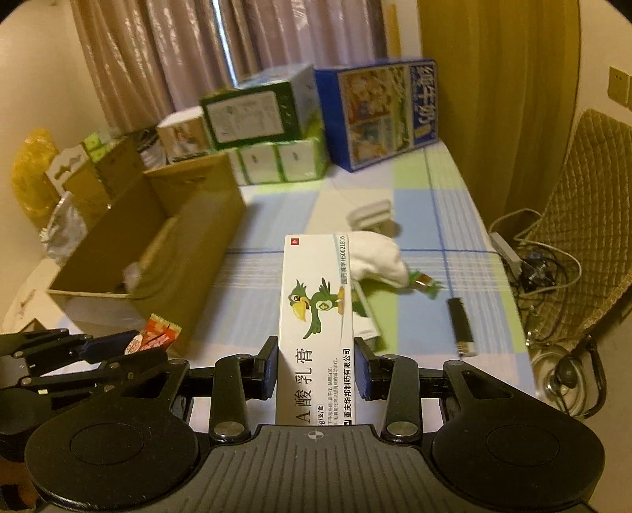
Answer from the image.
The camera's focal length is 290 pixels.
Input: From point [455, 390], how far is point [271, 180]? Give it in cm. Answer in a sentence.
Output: The vector from point [455, 390] to point [271, 180] has a length of 62.2 centimeters.
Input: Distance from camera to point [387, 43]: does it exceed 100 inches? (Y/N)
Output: N
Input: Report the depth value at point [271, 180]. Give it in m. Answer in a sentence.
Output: The camera is separated from point [271, 180] by 0.630 meters.
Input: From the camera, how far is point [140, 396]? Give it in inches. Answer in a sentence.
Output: Point [140, 396] is at a depth of 2.8 inches.
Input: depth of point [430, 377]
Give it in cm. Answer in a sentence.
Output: Measured from the camera, point [430, 377] is 8.7 centimeters away.
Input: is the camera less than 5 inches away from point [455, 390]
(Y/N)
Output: Y
